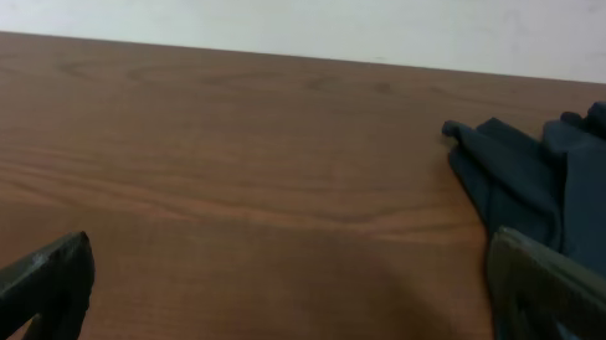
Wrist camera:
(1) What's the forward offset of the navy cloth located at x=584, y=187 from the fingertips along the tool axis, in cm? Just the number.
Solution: 19.2
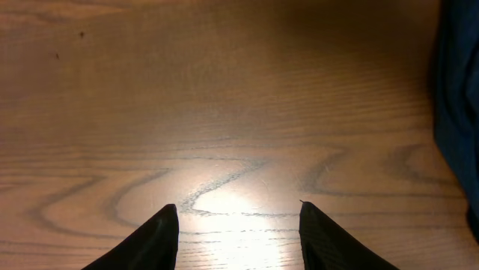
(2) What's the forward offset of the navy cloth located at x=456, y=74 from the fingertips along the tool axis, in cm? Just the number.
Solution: 15.6
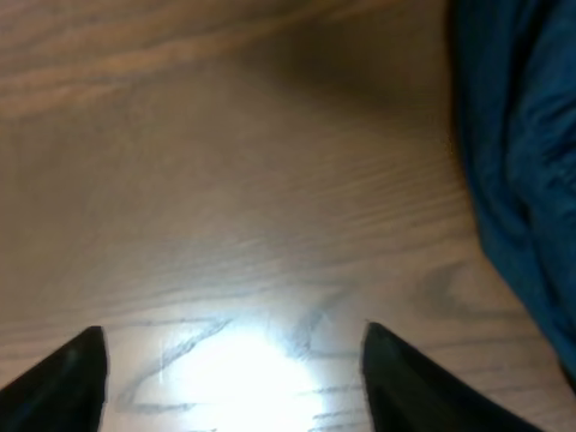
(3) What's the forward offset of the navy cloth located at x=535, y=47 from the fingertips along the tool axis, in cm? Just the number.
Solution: 16.9
